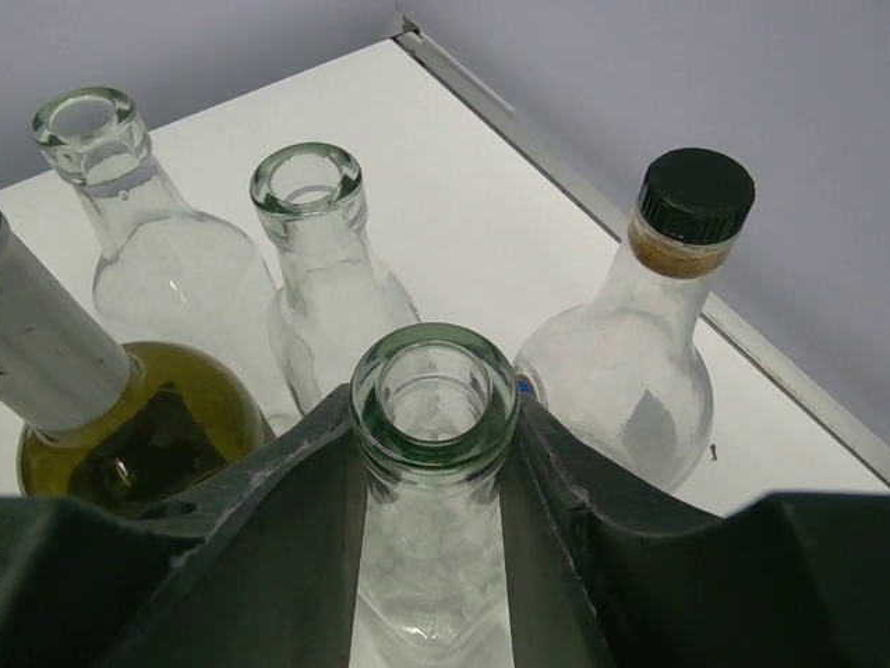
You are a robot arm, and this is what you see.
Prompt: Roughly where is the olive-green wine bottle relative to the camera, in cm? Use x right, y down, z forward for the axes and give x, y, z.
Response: (-8.5, 2.2, 16.7)

